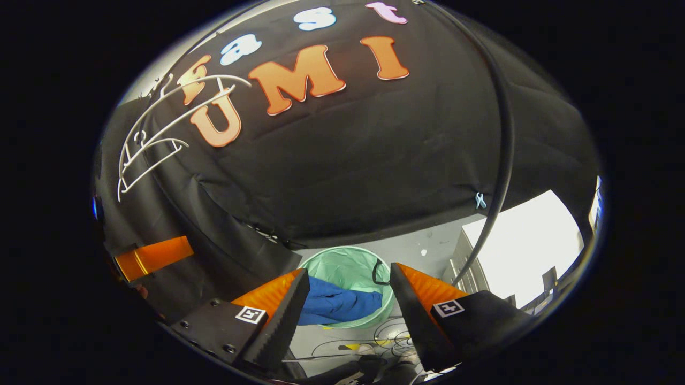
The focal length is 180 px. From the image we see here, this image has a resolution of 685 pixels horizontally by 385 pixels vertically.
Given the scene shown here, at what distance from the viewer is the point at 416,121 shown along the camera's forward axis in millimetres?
700

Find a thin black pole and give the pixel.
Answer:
[502, 139]

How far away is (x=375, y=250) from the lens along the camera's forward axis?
120.1 centimetres

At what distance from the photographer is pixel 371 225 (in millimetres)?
1166

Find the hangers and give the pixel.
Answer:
(151, 137)

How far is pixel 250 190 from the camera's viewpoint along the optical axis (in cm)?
91.9

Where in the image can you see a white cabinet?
[513,245]

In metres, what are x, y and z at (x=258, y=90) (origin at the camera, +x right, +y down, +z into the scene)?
(-0.374, -0.534, 0.548)

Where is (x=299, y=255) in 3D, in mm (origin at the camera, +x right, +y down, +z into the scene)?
(-366, 553, 1318)

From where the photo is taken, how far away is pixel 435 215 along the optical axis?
111.9 cm

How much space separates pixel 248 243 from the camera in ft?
3.38

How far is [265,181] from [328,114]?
1.736 feet

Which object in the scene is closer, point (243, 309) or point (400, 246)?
point (243, 309)

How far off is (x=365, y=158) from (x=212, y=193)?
3.128 feet

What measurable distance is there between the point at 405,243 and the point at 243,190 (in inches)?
46.01

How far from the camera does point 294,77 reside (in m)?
0.54

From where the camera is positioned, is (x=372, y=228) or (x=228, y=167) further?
(x=372, y=228)

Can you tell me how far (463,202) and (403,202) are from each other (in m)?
0.50

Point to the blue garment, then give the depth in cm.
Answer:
[336, 305], 50.2 cm

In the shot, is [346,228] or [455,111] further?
[346,228]

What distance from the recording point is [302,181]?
0.91m
